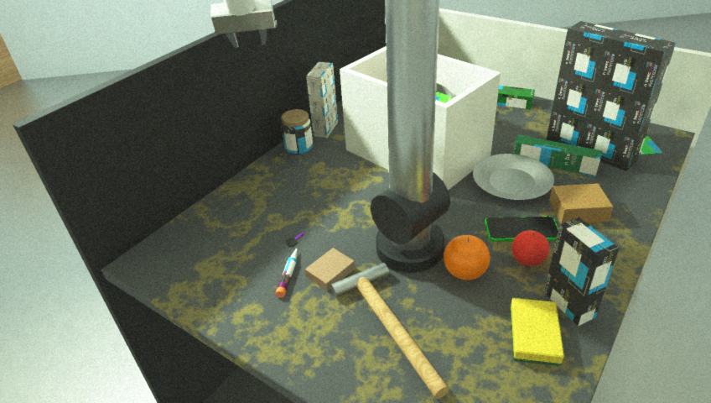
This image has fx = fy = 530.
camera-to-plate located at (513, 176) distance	123 cm.
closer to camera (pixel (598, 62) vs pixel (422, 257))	Pixel (422, 257).
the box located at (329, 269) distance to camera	101 cm.
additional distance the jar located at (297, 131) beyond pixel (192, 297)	32 cm.
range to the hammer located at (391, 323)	90 cm.
